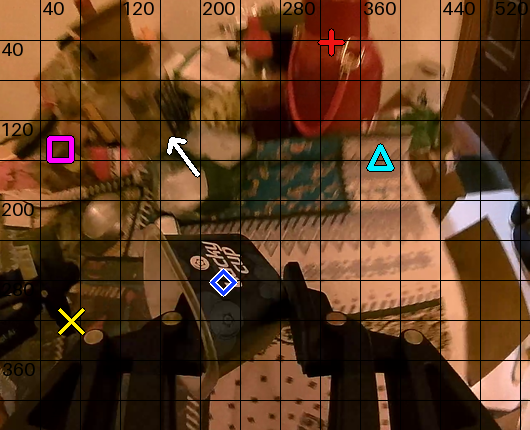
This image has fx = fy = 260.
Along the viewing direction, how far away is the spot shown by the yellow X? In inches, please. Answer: 6.3 inches
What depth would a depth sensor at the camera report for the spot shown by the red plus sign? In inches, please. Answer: 7.5 inches
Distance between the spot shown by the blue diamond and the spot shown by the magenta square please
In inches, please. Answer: 15.0 inches
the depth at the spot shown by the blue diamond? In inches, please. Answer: 3.3 inches
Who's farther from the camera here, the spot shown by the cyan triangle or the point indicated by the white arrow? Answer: the point indicated by the white arrow
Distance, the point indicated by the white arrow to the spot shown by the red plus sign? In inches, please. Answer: 9.8 inches
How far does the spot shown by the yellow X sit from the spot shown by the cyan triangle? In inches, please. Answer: 13.9 inches
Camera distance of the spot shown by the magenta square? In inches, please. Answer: 11.5 inches
